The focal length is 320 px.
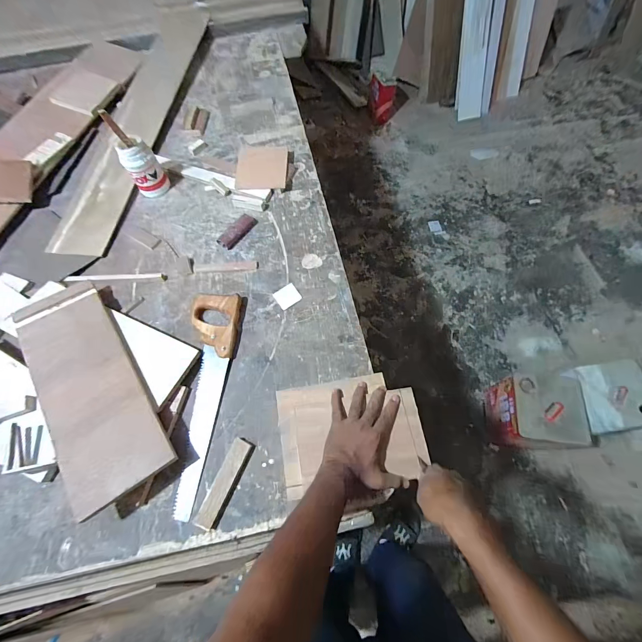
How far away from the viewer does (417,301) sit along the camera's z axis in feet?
5.107

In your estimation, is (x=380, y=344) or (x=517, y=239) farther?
(x=517, y=239)

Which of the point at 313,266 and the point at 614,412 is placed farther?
the point at 614,412

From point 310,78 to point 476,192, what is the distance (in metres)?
1.288

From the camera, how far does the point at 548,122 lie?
6.856 feet

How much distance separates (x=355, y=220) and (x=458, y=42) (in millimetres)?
1303

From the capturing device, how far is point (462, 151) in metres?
1.984

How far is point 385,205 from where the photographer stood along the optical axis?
6.112 feet

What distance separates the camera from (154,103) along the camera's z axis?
99.8 cm

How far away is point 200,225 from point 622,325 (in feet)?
6.301

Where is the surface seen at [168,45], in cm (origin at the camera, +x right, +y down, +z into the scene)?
(-53.7, -97.4, 113.3)

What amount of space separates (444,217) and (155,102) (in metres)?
1.459

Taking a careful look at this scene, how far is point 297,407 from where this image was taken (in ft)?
1.974

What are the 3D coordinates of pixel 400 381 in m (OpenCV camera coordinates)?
(0.357, 0.272, 1.435)

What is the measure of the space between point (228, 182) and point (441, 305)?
1.137m

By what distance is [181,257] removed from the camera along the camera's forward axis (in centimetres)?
76.2

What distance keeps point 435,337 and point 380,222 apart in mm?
737

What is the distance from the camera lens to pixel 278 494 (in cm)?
55.9

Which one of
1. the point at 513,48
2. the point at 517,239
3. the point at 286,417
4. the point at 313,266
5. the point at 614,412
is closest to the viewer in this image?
the point at 286,417

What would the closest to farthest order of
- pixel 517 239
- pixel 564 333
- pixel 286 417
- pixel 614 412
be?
1. pixel 286 417
2. pixel 614 412
3. pixel 564 333
4. pixel 517 239

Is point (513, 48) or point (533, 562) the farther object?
point (513, 48)

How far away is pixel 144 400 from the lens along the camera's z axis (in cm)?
58.0

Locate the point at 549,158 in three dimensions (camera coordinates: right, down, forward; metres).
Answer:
(1.402, -0.997, 1.963)
